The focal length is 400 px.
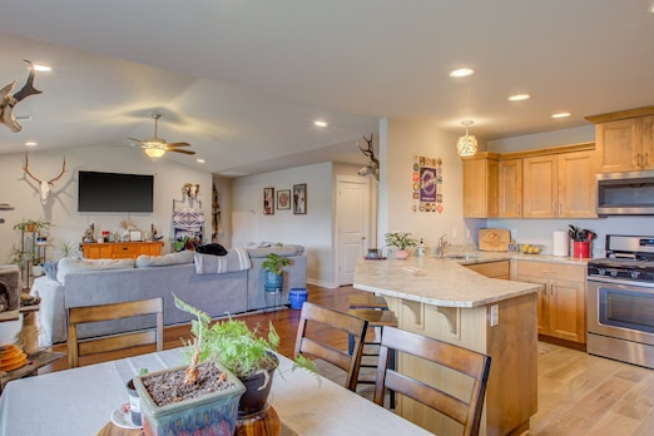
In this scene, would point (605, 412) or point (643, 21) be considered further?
point (605, 412)

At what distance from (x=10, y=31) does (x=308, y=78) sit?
6.08 feet

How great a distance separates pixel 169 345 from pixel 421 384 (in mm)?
3204

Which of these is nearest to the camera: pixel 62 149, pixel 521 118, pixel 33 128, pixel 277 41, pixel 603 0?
pixel 603 0

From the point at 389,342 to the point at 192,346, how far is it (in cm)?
66

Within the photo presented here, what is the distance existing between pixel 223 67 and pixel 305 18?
3.04 feet

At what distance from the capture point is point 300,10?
2081 mm

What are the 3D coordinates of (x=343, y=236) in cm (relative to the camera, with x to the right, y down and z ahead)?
(32, 36, 753)

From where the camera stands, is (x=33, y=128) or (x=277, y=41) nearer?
(x=277, y=41)

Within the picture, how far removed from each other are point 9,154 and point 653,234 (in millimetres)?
9675

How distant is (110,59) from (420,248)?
3.46 meters

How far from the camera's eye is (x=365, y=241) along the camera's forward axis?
7.89 m

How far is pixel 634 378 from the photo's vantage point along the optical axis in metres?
3.19

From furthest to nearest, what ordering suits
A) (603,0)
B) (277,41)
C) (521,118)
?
(521,118) → (277,41) → (603,0)

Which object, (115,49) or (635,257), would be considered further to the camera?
(635,257)

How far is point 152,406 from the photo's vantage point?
0.72 meters

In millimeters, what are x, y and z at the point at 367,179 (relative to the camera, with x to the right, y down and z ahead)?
(807, -748, 7940)

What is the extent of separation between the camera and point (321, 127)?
536 cm

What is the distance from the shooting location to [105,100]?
16.1 ft

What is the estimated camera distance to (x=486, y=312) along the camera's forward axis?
6.65 ft

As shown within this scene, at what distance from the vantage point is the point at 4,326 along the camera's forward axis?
439 centimetres

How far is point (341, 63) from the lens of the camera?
279 centimetres

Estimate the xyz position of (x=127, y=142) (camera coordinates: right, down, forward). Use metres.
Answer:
(-4.12, -1.55, 8.17)
